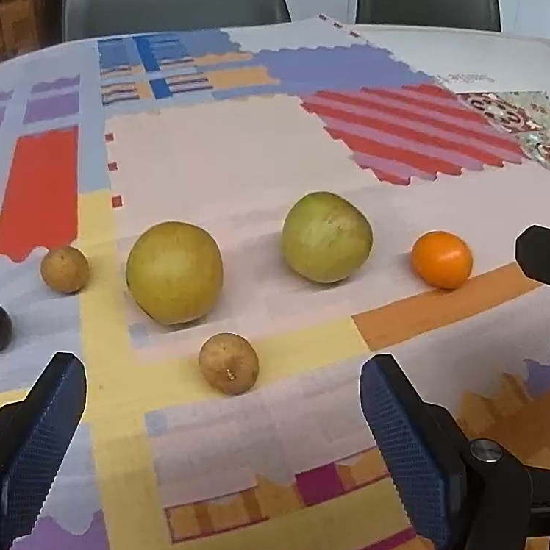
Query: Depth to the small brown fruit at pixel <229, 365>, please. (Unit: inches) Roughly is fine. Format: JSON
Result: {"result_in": 7}
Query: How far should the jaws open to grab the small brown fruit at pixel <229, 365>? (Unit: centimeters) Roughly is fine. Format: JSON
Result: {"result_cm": 3}
